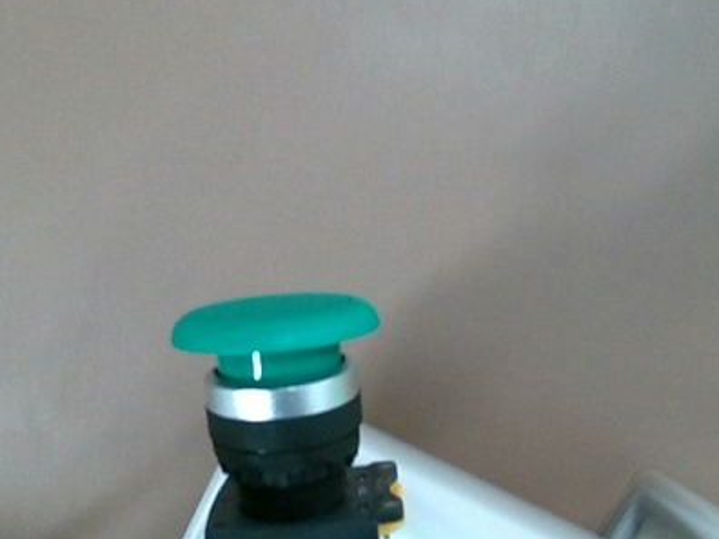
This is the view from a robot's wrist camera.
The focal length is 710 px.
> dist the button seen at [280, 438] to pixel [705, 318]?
They're about 0.229 m apart.
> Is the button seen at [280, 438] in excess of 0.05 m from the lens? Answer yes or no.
yes
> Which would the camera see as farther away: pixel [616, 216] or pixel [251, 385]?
The more distant is pixel [616, 216].
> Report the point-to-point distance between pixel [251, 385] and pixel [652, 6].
That's roughly 0.238 m.
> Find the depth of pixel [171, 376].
Close to 0.299 m.
